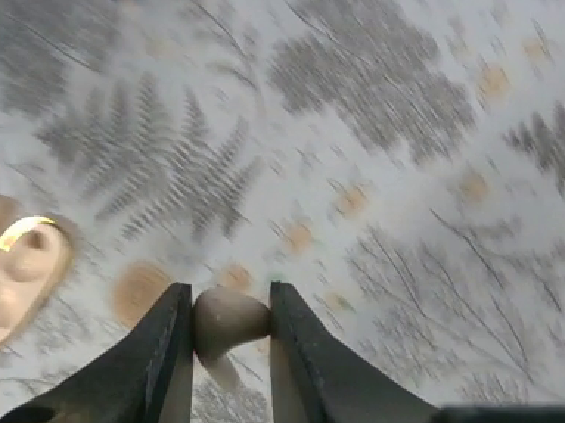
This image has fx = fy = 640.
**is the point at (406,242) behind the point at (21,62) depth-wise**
No

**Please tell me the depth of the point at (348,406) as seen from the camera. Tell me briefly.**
Depth: 78 millimeters.

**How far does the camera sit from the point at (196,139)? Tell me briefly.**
It's roughly 380 millimeters from the lens.

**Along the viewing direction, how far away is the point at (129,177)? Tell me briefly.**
Close to 386 millimeters.

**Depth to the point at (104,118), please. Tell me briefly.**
Close to 401 millimeters.

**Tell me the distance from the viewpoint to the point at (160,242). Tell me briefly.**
About 371 millimeters from the camera.

